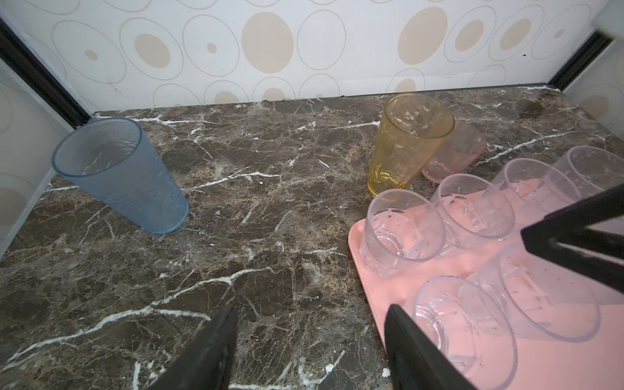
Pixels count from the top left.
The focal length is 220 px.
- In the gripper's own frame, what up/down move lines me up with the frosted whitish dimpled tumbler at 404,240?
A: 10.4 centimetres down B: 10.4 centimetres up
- A: 10.4 centimetres down
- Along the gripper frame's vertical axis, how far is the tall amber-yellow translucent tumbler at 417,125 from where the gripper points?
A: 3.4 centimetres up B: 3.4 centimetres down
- A: 3.4 centimetres up
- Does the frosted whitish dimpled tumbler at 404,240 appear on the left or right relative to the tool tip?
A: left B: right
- B: right
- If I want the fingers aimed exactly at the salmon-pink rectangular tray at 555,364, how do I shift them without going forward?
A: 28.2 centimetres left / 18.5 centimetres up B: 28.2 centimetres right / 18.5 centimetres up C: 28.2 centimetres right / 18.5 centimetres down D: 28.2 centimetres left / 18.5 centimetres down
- C: 28.2 centimetres right / 18.5 centimetres down
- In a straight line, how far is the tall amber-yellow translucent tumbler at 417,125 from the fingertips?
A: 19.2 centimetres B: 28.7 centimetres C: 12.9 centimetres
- B: 28.7 centimetres
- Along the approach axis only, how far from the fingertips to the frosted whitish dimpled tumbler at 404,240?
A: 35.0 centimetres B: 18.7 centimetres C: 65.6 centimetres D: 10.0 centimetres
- B: 18.7 centimetres
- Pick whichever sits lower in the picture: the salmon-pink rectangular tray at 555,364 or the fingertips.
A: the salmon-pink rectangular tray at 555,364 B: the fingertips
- A: the salmon-pink rectangular tray at 555,364
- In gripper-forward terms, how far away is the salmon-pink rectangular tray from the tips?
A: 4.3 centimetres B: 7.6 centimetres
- B: 7.6 centimetres
